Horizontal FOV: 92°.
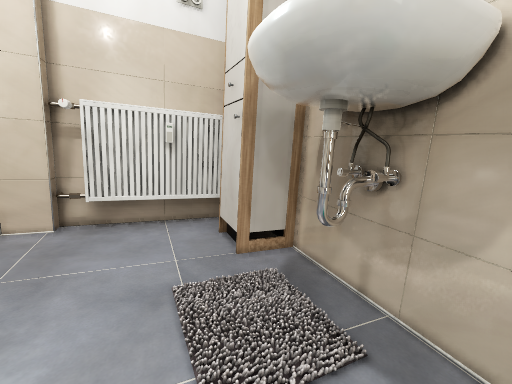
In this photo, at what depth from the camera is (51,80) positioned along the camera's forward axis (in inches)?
51.59

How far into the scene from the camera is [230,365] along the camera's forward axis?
1.923ft

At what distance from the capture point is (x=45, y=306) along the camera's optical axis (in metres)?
0.771

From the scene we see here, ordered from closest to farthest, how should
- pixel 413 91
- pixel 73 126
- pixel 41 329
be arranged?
pixel 413 91 → pixel 41 329 → pixel 73 126

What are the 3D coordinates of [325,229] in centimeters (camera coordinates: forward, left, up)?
(111.9, -31.4, -16.9)

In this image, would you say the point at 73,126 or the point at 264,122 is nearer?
the point at 264,122

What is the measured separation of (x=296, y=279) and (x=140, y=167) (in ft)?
3.579

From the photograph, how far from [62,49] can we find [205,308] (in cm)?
150.2

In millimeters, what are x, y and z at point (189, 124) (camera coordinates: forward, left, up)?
(1531, 410, 417)

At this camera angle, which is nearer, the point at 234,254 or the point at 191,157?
the point at 234,254

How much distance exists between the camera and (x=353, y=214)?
96.9cm

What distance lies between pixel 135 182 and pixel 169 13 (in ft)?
3.358

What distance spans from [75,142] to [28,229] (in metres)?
0.520

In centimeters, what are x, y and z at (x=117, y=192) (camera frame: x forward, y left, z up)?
(144.0, 80.4, -0.3)

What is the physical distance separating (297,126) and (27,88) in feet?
4.365

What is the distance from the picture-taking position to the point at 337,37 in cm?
50.0

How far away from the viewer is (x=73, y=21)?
1302mm

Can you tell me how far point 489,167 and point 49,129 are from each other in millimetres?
1827

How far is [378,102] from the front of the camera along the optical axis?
72.0cm

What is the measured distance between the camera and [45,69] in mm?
1282

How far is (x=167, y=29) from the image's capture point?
1.482m

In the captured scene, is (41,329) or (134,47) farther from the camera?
(134,47)

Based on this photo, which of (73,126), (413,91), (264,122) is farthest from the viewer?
(73,126)
